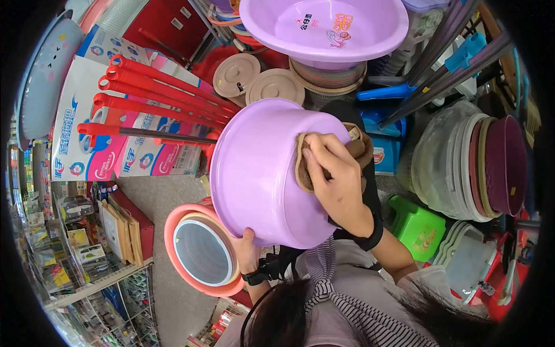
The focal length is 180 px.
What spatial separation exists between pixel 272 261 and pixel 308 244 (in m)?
0.12

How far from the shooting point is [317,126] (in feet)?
0.83

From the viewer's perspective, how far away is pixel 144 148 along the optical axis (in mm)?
518

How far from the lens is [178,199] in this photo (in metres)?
1.02

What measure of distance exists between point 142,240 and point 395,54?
1.68 meters

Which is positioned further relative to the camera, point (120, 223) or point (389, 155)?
point (120, 223)

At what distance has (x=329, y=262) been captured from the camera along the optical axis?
0.32m

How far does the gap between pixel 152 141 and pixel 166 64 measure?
28.4 cm

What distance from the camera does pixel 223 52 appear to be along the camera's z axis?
81.5 cm

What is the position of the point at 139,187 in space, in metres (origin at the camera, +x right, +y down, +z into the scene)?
(-1.100, 0.132, 1.116)

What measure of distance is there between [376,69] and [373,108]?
0.765 feet

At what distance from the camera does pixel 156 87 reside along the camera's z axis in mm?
291

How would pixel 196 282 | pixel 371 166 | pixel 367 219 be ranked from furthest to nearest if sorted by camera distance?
pixel 196 282, pixel 371 166, pixel 367 219

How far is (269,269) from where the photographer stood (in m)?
0.36

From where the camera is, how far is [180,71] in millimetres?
474

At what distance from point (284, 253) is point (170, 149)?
61.0 centimetres

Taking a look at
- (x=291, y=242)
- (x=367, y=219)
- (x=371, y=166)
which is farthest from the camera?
(x=371, y=166)

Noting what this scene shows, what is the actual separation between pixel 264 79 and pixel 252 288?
67.1 centimetres

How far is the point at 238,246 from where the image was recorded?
1.039 feet

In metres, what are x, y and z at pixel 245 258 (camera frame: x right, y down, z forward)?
(-0.062, 0.177, 0.324)

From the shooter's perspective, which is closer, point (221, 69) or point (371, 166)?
point (371, 166)

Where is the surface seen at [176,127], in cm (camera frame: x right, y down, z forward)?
(-40.3, -17.8, 62.4)
